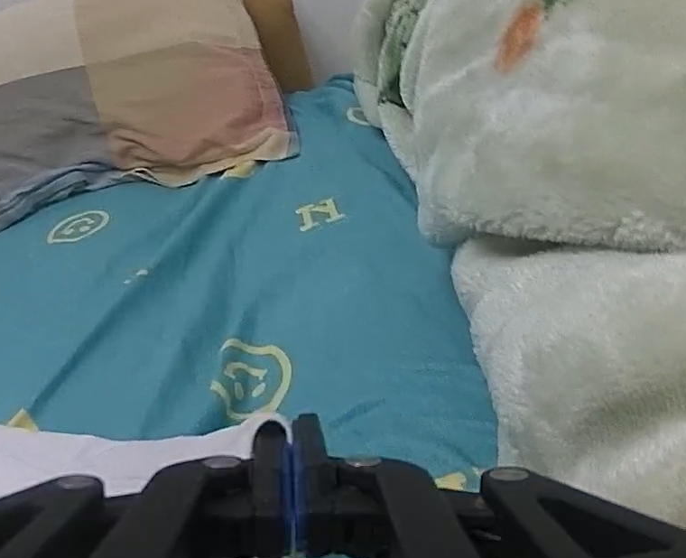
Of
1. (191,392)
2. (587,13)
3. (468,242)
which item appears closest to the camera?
(587,13)

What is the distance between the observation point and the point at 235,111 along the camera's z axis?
82.2cm

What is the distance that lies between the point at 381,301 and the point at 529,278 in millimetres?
234

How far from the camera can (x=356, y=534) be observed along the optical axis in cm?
9.4

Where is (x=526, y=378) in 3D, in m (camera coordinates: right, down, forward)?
(0.058, 0.031, 0.205)

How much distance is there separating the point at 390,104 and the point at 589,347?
475mm

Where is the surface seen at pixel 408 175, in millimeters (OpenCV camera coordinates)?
(61, -95, 617)

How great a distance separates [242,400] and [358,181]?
0.280 meters

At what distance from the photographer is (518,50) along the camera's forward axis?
0.997 ft

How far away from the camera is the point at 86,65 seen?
829 millimetres

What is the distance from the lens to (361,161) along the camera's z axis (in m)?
0.674

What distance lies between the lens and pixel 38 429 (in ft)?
1.359

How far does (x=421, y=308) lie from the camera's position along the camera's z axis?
454 mm

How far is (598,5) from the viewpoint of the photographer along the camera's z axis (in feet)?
0.846

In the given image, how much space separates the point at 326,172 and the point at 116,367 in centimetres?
31.2

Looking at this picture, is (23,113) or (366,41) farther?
(23,113)

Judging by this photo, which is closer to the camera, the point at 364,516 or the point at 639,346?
the point at 364,516

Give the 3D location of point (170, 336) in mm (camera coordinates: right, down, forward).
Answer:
(-130, 43, 495)

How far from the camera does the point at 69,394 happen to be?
445 millimetres

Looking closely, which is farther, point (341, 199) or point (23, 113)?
point (23, 113)

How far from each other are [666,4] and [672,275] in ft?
0.388

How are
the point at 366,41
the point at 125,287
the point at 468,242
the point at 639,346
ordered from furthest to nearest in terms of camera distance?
1. the point at 366,41
2. the point at 125,287
3. the point at 468,242
4. the point at 639,346

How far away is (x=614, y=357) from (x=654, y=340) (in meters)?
0.014
